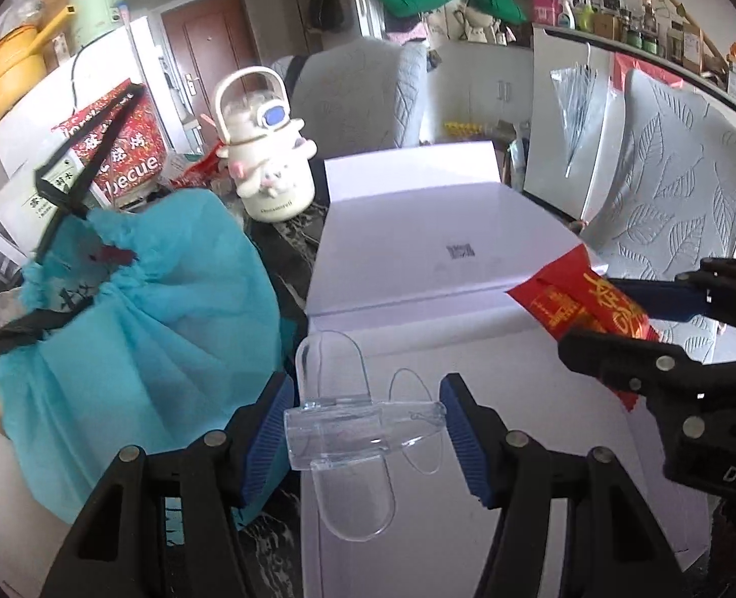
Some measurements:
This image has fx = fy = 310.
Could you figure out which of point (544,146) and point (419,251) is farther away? point (544,146)
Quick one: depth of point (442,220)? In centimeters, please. 27.7 cm
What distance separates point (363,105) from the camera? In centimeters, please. 38.5 cm
